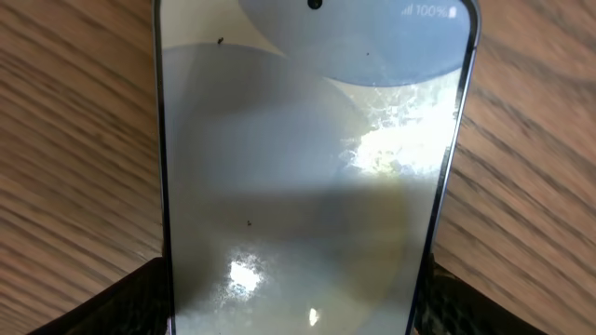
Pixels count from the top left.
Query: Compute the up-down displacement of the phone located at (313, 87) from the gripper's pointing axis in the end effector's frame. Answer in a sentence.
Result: Jog 5.8 cm up.
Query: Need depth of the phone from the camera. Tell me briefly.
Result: About 7.1 cm.
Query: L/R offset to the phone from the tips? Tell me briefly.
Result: Best guess: 0.4 cm right.
